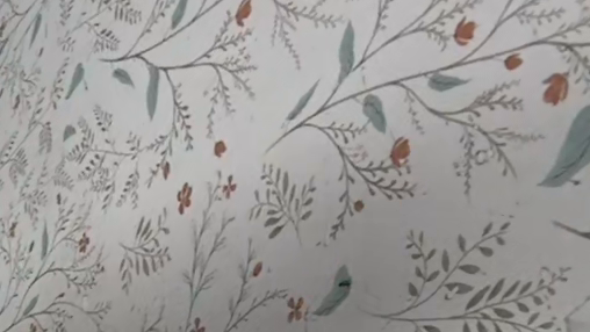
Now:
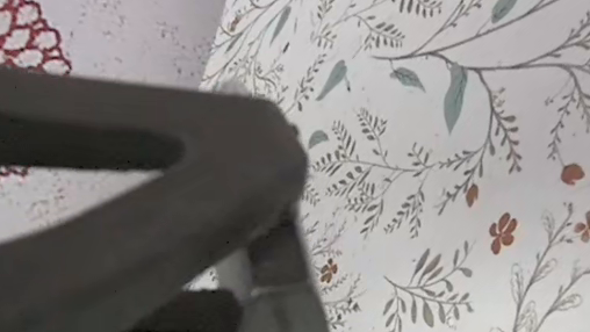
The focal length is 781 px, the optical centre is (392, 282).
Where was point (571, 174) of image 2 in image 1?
[219, 149]
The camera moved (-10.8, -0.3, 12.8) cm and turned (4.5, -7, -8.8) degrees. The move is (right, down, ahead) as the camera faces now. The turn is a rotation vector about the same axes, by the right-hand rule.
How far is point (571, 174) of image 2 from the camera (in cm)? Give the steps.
In image 1: (219, 149)
Lens distortion: small, but non-square pixels can throw off triangulation
Estimated depth ≈ 32.5 cm
